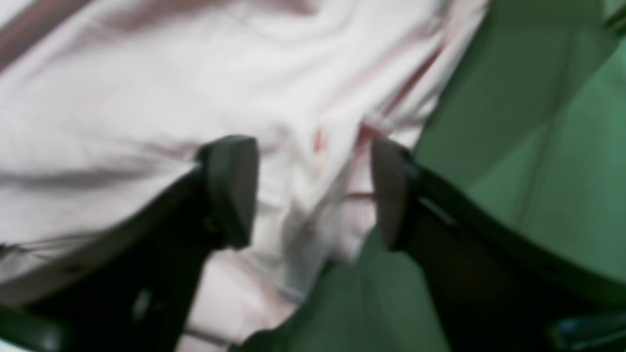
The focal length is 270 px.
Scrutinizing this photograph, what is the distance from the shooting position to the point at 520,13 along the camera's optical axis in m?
0.231

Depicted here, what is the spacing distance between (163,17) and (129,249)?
0.237 meters

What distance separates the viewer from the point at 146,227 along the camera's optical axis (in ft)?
0.214

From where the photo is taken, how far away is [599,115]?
0.724 ft

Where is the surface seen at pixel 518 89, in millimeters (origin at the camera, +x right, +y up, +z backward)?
(171, 73, -223)

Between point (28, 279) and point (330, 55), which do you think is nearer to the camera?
point (28, 279)

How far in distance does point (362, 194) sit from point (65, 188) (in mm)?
223

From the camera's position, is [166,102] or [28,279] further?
[166,102]

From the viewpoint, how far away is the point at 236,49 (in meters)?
0.221

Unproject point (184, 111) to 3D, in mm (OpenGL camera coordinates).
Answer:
(-102, 51, -210)

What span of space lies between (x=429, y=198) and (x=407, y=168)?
1.2 cm

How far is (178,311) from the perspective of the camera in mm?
76

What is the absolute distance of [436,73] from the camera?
0.220m

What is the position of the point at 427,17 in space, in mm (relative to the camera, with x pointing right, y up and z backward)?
(96, 134, -225)

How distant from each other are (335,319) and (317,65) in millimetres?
198

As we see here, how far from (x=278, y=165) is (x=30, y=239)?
0.187 m

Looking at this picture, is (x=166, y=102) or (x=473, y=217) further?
(x=166, y=102)

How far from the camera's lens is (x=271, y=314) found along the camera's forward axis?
0.190 metres

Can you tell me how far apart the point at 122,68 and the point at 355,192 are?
212 mm

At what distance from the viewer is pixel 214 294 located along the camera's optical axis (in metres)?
0.191

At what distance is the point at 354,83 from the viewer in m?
0.220
